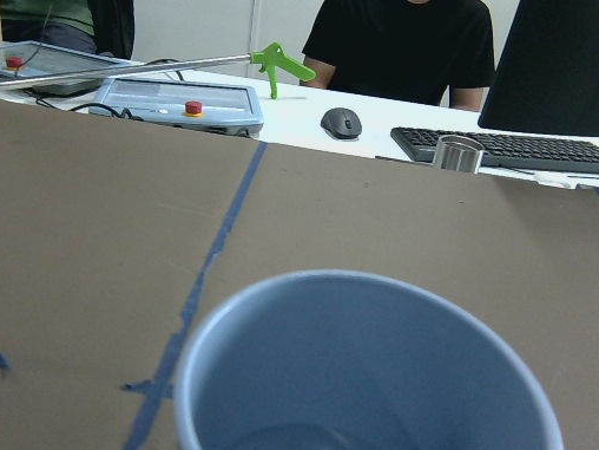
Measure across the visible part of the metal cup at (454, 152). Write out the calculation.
Physical size ≈ 5.4 cm
Endpoints: (437, 148), (480, 159)
Size in pixels = √((480 - 437)² + (159 - 148)²) = 44 px
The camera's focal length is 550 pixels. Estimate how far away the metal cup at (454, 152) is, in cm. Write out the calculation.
Depth = focal length · physical size / size in pixels = 550 · 5.4 / 44 = 67.5 cm
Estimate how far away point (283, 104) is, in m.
1.158
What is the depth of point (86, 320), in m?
0.338
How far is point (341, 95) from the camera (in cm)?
128.6
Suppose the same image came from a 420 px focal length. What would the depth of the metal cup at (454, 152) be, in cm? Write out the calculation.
Depth = focal length · physical size / size in pixels = 420 · 5.4 / 44 = 51.5 cm
